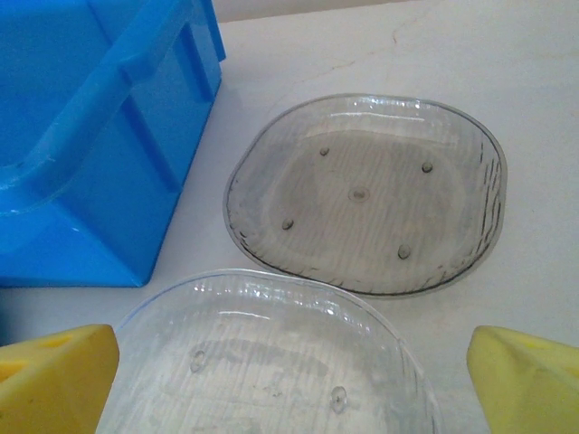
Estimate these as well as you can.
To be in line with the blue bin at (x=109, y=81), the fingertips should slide eighty millimetres to the left.
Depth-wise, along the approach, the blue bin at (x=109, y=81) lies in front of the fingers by ninety-four millimetres.
